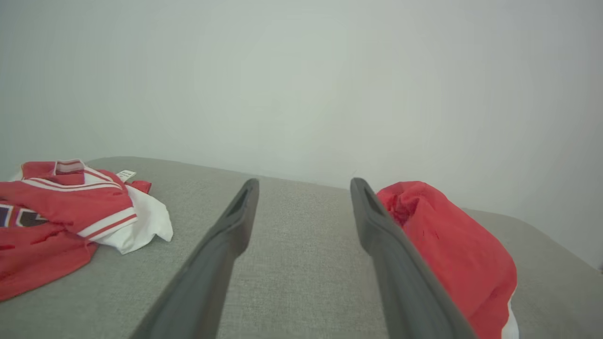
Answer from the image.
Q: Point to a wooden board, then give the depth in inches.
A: I don't see a wooden board.
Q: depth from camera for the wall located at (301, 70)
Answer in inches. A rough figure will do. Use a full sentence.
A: The distance from the camera to the wall located at (301, 70) is 23in.
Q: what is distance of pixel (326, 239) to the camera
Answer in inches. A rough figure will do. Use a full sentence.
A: From where the picture was taken, pixel (326, 239) is about 13in away.
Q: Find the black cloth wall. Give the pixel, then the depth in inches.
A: I can't see the black cloth wall here.
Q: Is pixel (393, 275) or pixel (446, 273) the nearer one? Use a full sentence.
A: Between pixel (446, 273) and pixel (393, 275), the nearer to the camera turns out to be pixel (393, 275).
